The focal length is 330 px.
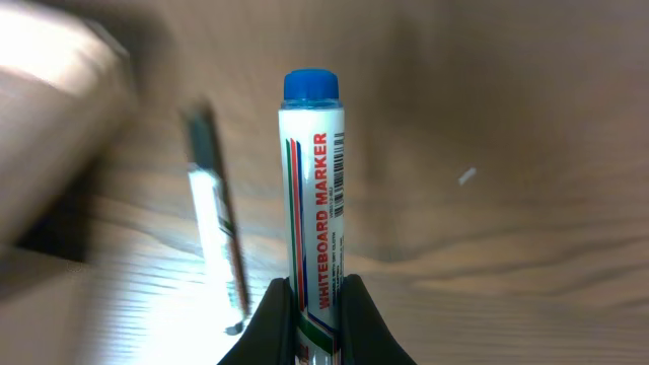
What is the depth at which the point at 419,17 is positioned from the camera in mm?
215

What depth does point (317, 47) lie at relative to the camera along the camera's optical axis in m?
0.213

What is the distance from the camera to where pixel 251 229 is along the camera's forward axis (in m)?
0.214

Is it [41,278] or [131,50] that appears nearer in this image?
[41,278]

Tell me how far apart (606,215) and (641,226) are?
0.085 ft

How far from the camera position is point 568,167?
222mm

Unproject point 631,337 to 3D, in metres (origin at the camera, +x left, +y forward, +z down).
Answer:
(-0.215, 0.227, 0.109)

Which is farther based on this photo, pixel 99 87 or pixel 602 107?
pixel 602 107

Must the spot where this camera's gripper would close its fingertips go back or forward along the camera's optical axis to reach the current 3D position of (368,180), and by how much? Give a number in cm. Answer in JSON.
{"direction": "forward", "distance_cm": 12.2}

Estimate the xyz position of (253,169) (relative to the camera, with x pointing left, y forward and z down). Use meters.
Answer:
(0.044, 0.213, -0.007)

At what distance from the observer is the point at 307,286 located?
7.5 cm

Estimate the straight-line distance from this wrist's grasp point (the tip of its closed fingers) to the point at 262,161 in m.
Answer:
0.133

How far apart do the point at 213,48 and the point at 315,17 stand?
69 mm

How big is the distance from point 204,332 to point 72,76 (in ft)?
0.565

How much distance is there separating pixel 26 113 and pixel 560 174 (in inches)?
12.83

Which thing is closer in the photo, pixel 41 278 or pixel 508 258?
pixel 41 278

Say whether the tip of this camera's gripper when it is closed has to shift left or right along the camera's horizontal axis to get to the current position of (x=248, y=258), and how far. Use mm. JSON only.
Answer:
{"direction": "left", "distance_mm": 47}

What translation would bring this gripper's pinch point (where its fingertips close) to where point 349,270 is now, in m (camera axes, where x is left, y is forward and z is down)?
(-0.019, 0.123, 0.024)

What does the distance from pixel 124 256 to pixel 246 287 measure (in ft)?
0.267

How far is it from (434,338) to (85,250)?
0.775 ft

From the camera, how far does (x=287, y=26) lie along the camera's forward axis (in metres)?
0.211

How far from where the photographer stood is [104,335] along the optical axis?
211 mm

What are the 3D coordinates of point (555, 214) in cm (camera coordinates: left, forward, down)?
(-16.0, 22.3, 2.3)

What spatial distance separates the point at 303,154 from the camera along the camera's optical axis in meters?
0.069

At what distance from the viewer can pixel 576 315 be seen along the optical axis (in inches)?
8.87
